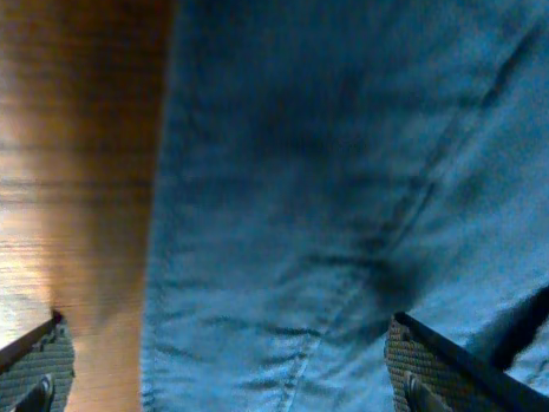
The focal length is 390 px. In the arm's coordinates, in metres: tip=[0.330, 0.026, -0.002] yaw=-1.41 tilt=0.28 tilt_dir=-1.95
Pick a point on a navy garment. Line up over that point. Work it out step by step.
Navy garment: at (384, 177)
Spot straight below the gripper: (221, 314)
Offset right in the image ≈ 0.037 m
Offset up in the image ≈ 0.037 m
Image right, in the arm's axes = (cos(yaw), sin(yaw)) = (cos(-1.41), sin(-1.41)) = (0.160, -0.987)
Image up, in the arm's axes = (-sin(yaw), cos(yaw)) = (0.987, 0.160)
Move = offset right · image right + offset up · image up = 0.037 · (0.160, -0.987) + 0.037 · (0.987, 0.160) = (0.042, -0.031) m
Goal = tip + move = (0.330, 0.026) + (0.042, -0.031) = (0.372, -0.005) m
Distance to move = √(0.042² + (-0.031)²) = 0.052 m
Lined up before moving (within 0.02 m)? 0.052 ≥ 0.02, so no
